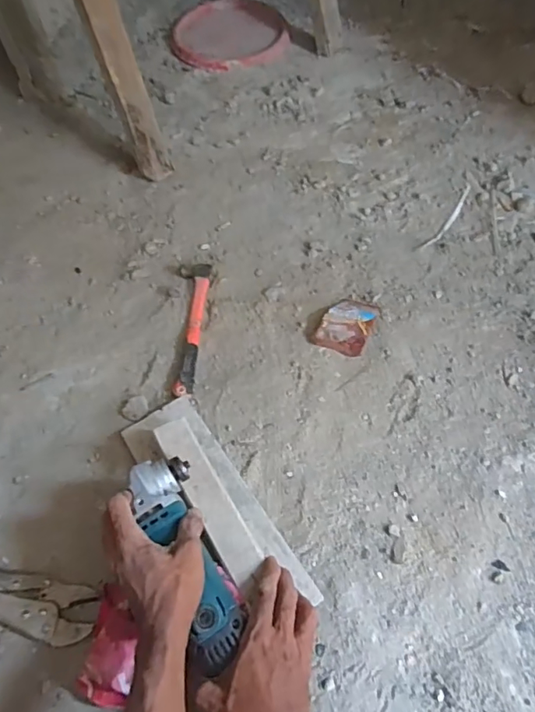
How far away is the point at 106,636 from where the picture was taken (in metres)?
0.521

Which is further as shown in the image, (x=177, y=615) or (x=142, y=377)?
(x=142, y=377)

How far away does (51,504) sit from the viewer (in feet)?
2.113

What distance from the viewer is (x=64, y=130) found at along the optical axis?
1157 millimetres

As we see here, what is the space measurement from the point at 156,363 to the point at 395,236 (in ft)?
1.509

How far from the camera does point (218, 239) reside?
0.902 meters

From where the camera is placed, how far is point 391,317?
0.774 meters

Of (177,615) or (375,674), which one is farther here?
(375,674)

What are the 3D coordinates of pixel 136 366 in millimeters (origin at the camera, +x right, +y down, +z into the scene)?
(-192, 16, 761)

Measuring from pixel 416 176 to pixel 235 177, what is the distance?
349mm

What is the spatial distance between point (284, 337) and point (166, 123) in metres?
0.670

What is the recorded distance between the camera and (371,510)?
611 millimetres

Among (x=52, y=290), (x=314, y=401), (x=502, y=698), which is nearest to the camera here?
(x=502, y=698)

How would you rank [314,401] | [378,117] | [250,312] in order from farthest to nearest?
[378,117] > [250,312] > [314,401]

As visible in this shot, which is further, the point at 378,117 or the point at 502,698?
the point at 378,117

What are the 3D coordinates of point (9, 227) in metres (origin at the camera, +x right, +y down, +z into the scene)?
(-0.490, -0.245, 0.995)

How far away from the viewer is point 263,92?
3.827ft

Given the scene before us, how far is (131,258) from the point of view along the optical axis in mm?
897

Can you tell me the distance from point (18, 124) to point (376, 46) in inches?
34.45

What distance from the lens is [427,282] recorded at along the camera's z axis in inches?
31.86

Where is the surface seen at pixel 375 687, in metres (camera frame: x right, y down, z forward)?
(0.110, 0.335, 0.508)

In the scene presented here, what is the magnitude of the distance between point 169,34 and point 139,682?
1.445 m

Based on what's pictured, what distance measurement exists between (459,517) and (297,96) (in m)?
0.974
